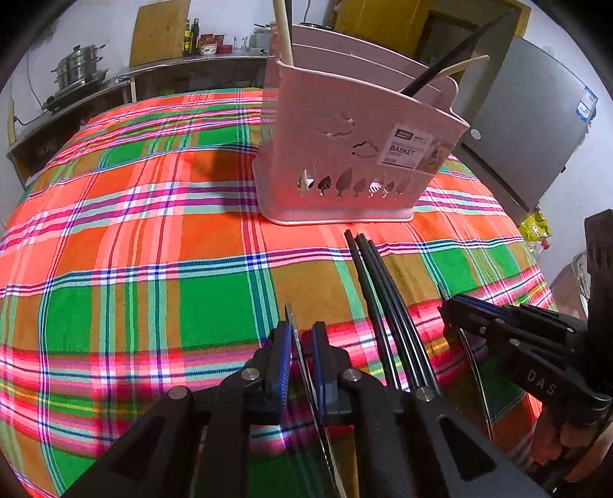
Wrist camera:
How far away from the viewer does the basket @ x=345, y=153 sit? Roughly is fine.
Maybe 13cm.
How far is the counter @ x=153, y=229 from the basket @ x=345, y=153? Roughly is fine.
It comes to 14cm.
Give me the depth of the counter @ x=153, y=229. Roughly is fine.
The depth is 14cm.
